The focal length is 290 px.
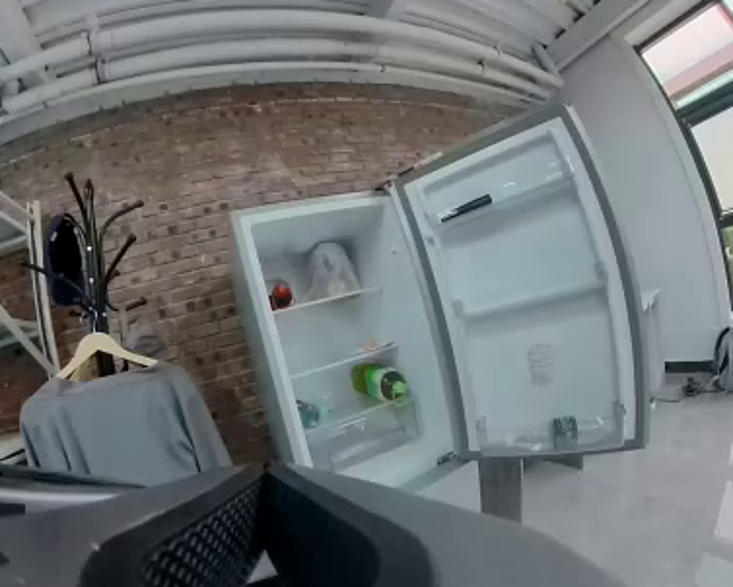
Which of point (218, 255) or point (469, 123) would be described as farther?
point (469, 123)

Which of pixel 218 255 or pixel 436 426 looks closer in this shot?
pixel 436 426

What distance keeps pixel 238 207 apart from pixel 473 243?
3.312 ft

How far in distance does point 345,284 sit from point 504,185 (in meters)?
0.580

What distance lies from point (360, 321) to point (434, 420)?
47.0 centimetres

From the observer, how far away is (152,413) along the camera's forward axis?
547 mm

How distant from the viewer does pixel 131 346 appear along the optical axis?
57.9 cm

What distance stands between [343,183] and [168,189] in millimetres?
868

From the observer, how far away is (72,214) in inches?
34.49

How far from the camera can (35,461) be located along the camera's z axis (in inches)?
12.49

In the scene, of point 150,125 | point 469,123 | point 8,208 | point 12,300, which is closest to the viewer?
point 8,208

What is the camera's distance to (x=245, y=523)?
0.255 feet

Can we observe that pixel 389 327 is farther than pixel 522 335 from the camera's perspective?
Yes

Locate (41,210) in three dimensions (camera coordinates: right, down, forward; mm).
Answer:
(-1419, -454, 800)

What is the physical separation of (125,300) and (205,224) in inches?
19.25

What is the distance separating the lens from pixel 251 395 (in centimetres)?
110.7

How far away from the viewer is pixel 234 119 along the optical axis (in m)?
1.332

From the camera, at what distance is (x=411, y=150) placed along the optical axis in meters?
1.799

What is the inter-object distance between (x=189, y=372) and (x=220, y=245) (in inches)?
22.53

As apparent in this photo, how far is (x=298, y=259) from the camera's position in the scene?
110.6 cm

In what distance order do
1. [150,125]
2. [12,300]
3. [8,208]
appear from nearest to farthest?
[8,208], [12,300], [150,125]

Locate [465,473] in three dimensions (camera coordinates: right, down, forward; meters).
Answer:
(0.317, 0.504, 0.792)

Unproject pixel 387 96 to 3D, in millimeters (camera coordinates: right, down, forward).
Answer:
(206, -1293, 1851)
